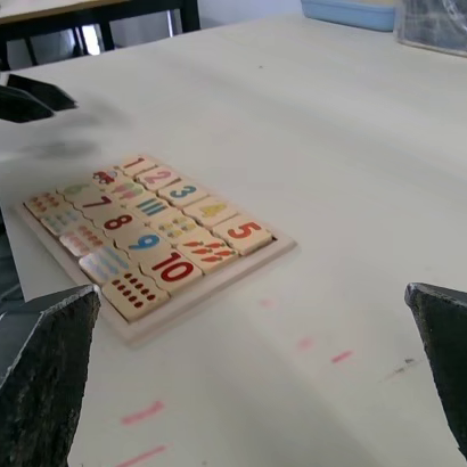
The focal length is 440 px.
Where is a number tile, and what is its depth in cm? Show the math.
Pixel: (133, 293)
Opposite edges: (117, 309), (151, 278)
Span in pixels = √((151 − 117)² + (309 − 278)²) = 46 px
Physical span ≈ 2.8 cm
Depth = focal length × physical span ÷ span in pixels = 440 × 2.8 ÷ 46 = 26.8 cm
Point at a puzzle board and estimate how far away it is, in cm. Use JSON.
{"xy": [140, 232], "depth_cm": 30.8}
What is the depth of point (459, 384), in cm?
8.3
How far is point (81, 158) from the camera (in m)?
0.421
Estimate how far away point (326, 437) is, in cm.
18.5
